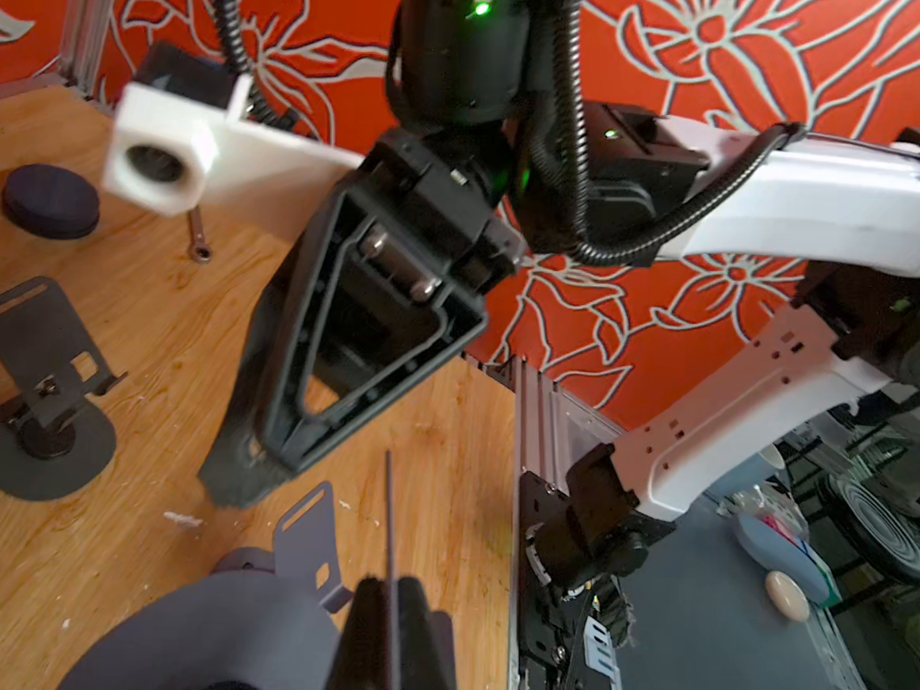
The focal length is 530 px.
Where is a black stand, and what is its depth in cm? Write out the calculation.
Position in the image: (34, 454)
Opposite edges: (42, 499), (52, 279)
Span in pixels = sqrt((52 - 42)^2 + (499 - 279)^2) = 220 px
Actual span ≈ 14.0 cm
Depth = focal length * actual span / span in pixels = 530 * 14.0 / 220 = 33.7 cm
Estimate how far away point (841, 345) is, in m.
0.360
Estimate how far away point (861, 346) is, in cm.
34.7
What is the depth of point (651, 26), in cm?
58.2
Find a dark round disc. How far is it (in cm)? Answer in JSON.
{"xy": [50, 200], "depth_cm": 50.8}
